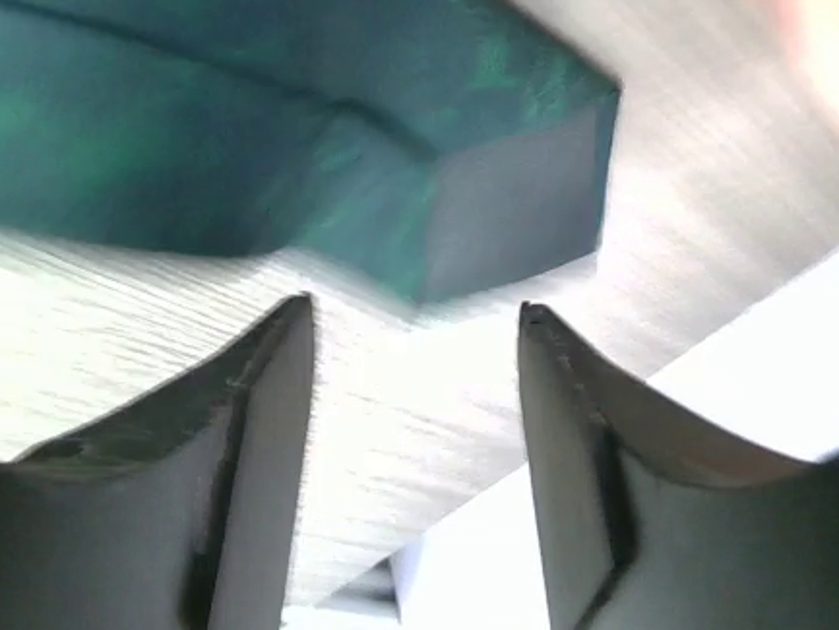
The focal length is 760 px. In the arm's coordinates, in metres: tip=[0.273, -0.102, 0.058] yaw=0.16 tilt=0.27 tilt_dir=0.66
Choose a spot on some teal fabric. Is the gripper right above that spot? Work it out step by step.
Teal fabric: at (97, 24)
Spot straight below the gripper: (369, 164)
Gap right in the picture ≈ -0.053 m
Gap up in the picture ≈ 0.042 m
Picture right, in the arm's axes = (cos(yaw), sin(yaw)) = (cos(0.16), sin(0.16)) = (0.987, 0.159)
Picture up, in the arm's axes = (-sin(yaw), cos(yaw)) = (-0.159, 0.987)
Move = gap right * picture right + gap up * picture up = -0.053 * (0.987, 0.159) + 0.042 * (-0.159, 0.987) = (-0.059, 0.033) m
Goal = tip + move = (0.273, -0.102) + (-0.059, 0.033) = (0.214, -0.069) m
Distance to move = sqrt((-0.059)^2 + 0.033^2) = 0.068 m
Lined up (within 0.02 m)? 0.068 >= 0.02, so no
